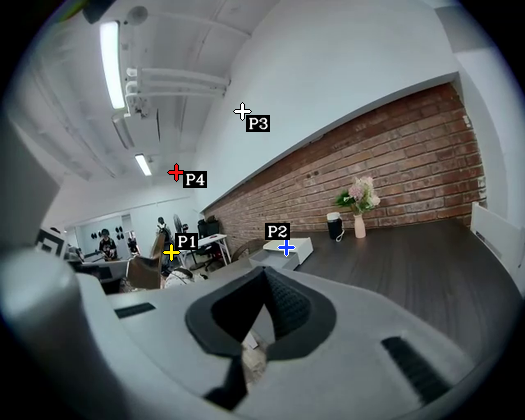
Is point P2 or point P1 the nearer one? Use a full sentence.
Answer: Measured from the camera, the closer of point P2 and point P1 is point P2.
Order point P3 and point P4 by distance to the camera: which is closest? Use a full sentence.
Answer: Of point P3 and point P4, nearest the camera position is point P3.
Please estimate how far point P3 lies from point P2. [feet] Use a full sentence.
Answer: The distance from point P3 to point P2 is 4.6 feet.
